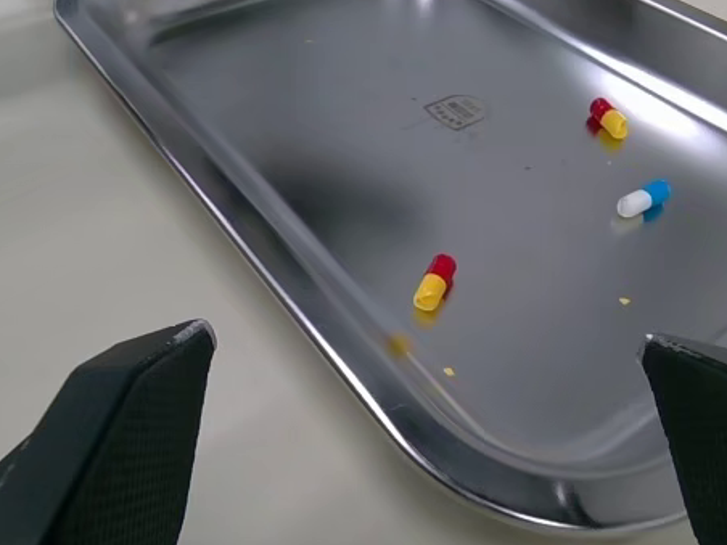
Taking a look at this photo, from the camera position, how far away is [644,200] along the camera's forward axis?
204mm

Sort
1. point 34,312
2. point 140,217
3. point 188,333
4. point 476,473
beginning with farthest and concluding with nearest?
point 140,217 > point 34,312 > point 476,473 > point 188,333

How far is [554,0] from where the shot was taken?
0.291m

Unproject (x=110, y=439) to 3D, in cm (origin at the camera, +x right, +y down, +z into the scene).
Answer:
(-2.6, 1.7, 6.5)

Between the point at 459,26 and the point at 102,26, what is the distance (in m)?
0.153

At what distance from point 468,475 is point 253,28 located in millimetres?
239

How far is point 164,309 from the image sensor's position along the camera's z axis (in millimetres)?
175

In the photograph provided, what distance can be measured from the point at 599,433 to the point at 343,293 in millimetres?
77

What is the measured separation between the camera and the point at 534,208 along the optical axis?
0.682 feet

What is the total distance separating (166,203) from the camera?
20.6cm

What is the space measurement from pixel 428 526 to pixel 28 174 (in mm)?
178

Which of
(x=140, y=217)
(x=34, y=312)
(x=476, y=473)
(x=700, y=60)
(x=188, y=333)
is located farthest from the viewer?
(x=700, y=60)

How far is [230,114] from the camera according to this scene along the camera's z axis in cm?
24.3

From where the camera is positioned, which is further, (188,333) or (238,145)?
(238,145)

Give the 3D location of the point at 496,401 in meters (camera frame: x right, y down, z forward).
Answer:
(0.033, 0.032, 0.154)

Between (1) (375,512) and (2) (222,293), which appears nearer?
(1) (375,512)

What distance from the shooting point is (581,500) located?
4.56 inches

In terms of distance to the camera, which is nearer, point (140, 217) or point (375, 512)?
point (375, 512)

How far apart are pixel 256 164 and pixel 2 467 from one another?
169 mm

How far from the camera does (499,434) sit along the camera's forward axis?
146 millimetres

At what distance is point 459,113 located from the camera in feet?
0.805

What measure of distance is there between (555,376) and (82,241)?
0.144 meters

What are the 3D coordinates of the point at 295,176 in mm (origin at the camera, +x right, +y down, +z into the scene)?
(-24, -33, 218)
